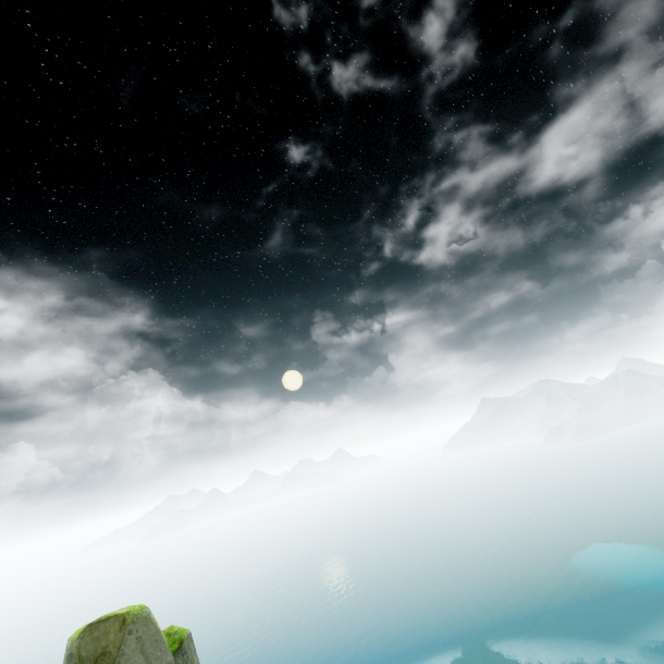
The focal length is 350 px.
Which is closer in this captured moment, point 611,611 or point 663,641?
point 663,641

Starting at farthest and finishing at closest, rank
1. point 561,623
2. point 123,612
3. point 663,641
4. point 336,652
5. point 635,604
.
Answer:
point 336,652, point 561,623, point 635,604, point 663,641, point 123,612

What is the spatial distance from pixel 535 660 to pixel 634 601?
21.8 meters

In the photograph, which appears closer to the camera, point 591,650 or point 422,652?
point 591,650

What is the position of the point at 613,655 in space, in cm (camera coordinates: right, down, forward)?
(4715, 5432, 5810)

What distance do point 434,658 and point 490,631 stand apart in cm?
1811

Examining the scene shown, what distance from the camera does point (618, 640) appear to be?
62.0 metres

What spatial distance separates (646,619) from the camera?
2416 inches

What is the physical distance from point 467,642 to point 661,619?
36.6m

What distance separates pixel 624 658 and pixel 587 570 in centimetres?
2107

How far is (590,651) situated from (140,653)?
84973mm

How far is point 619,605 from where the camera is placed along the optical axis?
6634cm

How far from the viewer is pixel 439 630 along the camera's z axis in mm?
78900

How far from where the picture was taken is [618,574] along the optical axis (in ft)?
233

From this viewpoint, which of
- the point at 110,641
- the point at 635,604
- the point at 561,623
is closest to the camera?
the point at 110,641

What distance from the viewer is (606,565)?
74541 millimetres

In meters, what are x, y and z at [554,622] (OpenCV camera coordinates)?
(45.98, 60.00, 71.63)

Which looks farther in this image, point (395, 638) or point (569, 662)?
point (395, 638)

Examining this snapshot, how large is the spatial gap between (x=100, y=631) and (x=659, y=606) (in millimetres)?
92929

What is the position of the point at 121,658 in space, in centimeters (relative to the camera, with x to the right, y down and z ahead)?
(-582, 900, 942)

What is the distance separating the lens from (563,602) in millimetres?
77368

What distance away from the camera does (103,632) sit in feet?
32.1

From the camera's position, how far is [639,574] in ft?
224
